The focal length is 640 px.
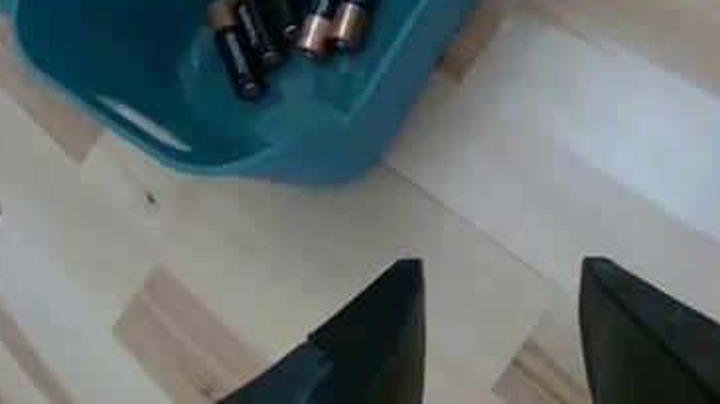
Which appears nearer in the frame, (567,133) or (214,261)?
(567,133)

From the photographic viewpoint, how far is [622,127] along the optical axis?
0.224 metres

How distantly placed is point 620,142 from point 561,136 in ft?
0.071

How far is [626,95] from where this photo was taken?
0.741 ft

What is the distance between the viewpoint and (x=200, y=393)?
276mm

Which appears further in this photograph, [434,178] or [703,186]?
[434,178]

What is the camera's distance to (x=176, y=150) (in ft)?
0.722

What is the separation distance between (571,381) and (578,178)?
0.071 meters

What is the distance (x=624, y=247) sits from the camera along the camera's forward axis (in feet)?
0.705

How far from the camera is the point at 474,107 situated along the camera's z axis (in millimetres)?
251

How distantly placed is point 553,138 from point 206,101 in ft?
0.518

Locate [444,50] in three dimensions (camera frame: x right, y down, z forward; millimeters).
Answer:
(35, -63, 262)

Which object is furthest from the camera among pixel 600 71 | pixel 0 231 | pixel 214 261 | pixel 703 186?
pixel 0 231

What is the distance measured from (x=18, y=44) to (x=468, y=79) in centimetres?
16.6

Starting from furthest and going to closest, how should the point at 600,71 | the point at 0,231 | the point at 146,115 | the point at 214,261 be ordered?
the point at 0,231 > the point at 214,261 > the point at 146,115 > the point at 600,71

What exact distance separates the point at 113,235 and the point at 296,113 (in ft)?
0.353

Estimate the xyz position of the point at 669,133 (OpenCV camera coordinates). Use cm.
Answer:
(11.0, -2.4, 21.6)

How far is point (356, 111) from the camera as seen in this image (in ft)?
0.700

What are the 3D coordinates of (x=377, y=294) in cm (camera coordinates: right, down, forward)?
(0.3, 1.3, 9.2)

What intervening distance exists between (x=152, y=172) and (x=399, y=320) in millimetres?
255

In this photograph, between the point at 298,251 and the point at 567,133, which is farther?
the point at 298,251

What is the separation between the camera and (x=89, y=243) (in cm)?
32.0

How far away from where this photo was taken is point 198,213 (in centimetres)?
29.7
